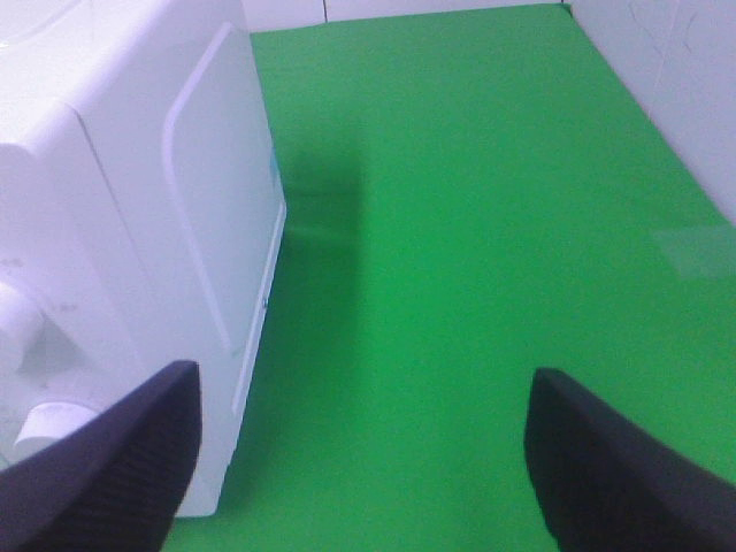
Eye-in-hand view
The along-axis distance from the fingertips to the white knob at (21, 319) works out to 93 mm.
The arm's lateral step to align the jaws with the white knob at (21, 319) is 126 mm left.
